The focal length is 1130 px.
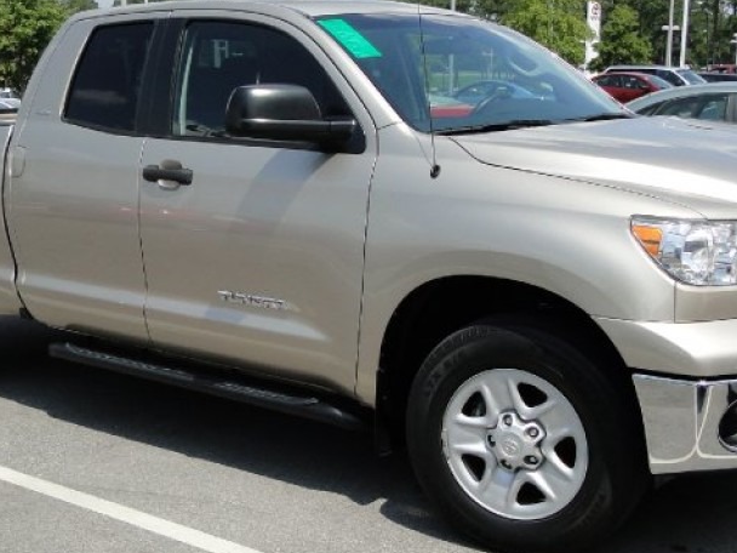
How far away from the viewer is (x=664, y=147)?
4106 mm

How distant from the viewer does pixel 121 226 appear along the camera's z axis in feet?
16.2

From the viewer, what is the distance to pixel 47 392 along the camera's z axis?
6.24 metres

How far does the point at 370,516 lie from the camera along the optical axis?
177 inches

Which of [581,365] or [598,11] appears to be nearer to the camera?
[581,365]

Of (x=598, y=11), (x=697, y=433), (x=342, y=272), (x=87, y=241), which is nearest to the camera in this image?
(x=697, y=433)

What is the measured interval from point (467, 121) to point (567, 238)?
0.86m

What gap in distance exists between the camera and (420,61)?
15.1 ft

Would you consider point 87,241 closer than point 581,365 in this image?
No

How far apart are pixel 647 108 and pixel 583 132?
322 inches

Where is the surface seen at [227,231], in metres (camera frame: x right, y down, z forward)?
(-0.57, -0.18, 4.57)

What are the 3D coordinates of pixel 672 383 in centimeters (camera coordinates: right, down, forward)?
(96, 34, 359)

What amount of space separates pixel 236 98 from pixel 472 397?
1372 millimetres

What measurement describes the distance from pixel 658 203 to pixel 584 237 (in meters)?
0.26

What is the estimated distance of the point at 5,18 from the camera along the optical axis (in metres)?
30.0

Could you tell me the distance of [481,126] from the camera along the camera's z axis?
4.38 metres

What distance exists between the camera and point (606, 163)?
3848 millimetres

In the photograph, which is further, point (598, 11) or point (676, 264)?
point (598, 11)

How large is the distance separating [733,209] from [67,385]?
4.07 meters

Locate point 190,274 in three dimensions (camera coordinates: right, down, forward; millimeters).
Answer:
(-748, -8, 4741)

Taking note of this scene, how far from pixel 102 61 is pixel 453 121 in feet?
6.05

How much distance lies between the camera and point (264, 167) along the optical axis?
4.48 m

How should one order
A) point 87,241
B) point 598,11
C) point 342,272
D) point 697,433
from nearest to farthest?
point 697,433, point 342,272, point 87,241, point 598,11
